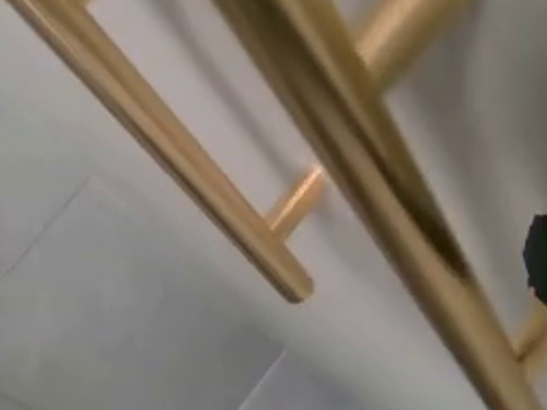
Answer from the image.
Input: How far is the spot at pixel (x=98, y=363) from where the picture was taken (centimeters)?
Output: 69 centimeters.
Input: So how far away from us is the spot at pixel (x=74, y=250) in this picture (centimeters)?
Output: 63 centimeters.
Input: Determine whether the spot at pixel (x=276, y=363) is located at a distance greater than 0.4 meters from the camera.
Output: Yes.
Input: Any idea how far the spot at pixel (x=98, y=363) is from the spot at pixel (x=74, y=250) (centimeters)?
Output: 13 centimeters.
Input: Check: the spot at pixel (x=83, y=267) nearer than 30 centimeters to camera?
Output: No.
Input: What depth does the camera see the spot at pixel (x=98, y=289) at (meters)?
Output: 0.66 meters.
